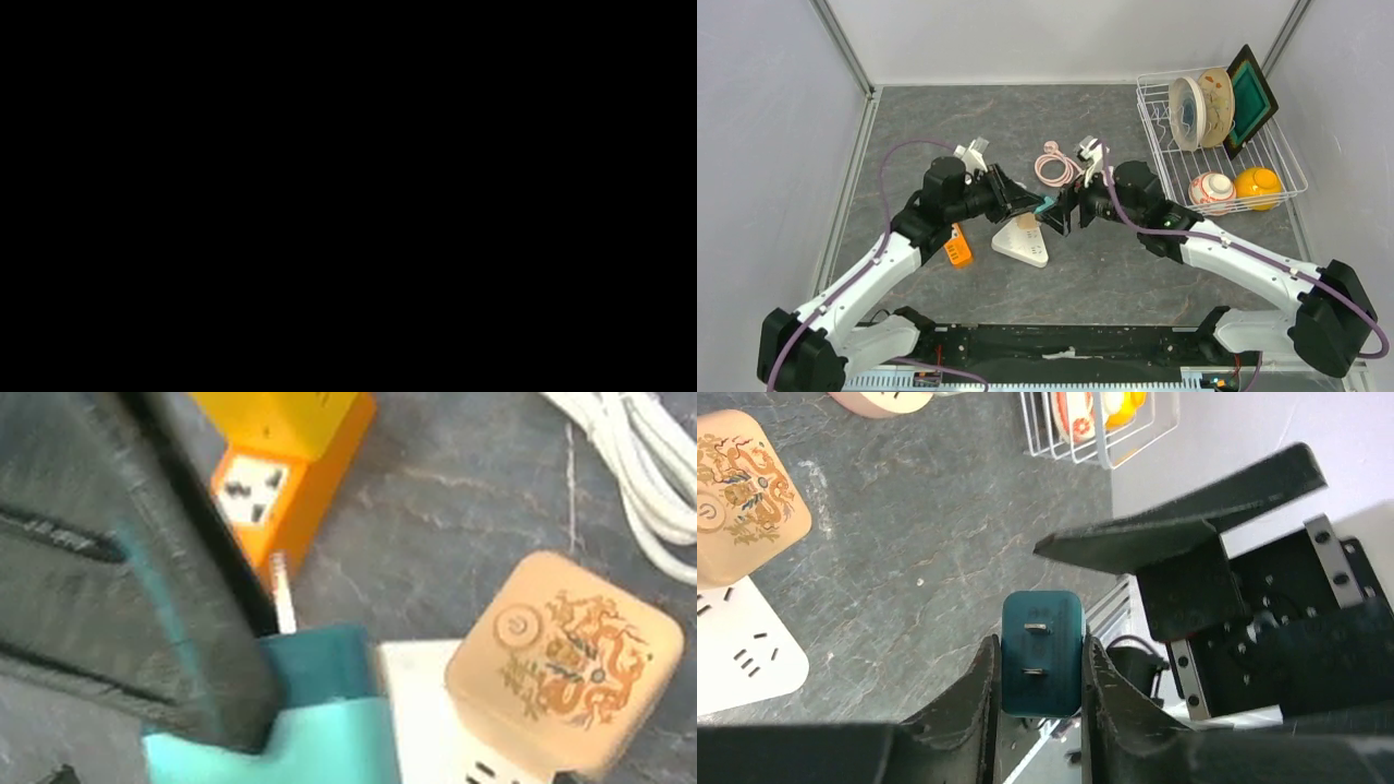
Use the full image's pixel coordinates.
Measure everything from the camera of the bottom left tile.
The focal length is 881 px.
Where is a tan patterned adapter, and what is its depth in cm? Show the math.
Location: (561, 664)
Edges: (481, 616), (641, 723)
Size in the image = sqrt((641 - 481)^2 + (723 - 616)^2) = 192 px
True size ≈ 5.8 cm
Depth = focal length * true size / size in the image = 881 * 5.8 / 192 = 26.6 cm
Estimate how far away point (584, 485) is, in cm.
38.5
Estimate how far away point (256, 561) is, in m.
0.406
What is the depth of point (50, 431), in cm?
14.0
